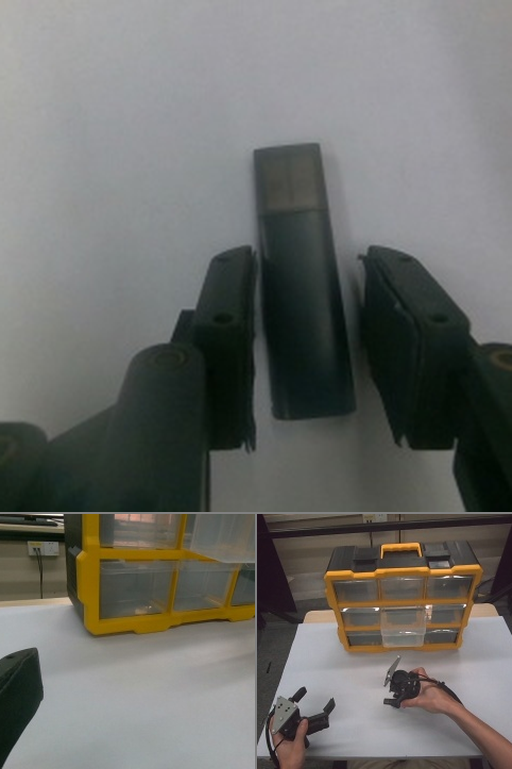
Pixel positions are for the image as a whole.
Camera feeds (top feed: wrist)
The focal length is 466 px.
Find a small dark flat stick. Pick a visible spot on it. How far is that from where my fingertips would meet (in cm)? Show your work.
Where the fingertips would meet: at (304, 282), depth: about 11.2 cm
Small dark flat stick: at (301, 288), depth: about 8.9 cm
Ahead = object depth - fingertip depth = 8.9 - 11.2 = -2.3 cm
Right of the fingertips: about -0.2 cm
Down from the fingertips: about 0.0 cm
Straight-line distance = sqrt(ahead^2 + right^2 + down^2) = sqrt((-2.3)^2 + (-0.2)^2 + 0.0^2) = 2.3 cm
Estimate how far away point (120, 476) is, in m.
0.048
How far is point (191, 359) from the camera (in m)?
0.066
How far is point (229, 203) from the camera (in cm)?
11.5
